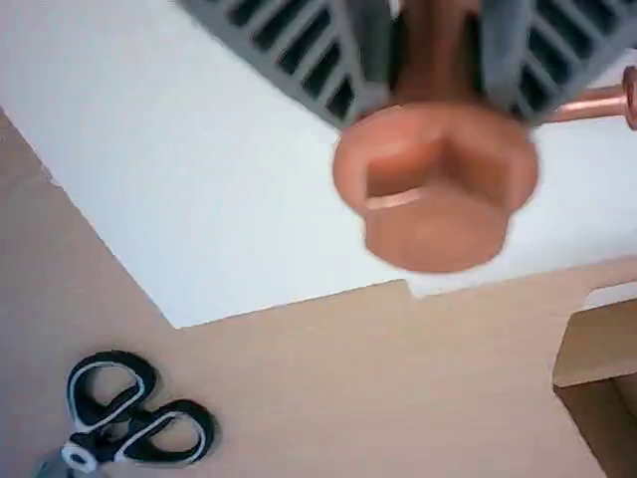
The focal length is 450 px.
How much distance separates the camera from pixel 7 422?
0.24 m

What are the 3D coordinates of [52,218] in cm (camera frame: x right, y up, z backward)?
(-16.6, 1.3, -28.2)

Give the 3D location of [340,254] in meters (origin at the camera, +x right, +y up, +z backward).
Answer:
(0.013, -0.009, -0.265)

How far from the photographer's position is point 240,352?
0.29 meters

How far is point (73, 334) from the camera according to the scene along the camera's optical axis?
0.910 ft

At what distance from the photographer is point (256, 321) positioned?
0.952 feet

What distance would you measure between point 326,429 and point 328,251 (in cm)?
11.6

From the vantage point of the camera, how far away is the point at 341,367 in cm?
29.2

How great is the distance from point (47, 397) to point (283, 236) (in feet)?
0.53

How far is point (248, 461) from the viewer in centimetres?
26.4

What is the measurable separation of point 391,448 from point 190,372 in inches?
5.41

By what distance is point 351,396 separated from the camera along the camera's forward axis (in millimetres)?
294

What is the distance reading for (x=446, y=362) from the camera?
0.29 metres

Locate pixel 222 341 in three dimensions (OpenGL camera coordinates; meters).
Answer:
(-0.063, -0.067, -0.295)

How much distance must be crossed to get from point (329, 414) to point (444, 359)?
0.08m

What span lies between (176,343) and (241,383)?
0.164ft

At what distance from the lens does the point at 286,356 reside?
0.29 metres

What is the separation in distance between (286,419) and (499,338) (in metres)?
0.14
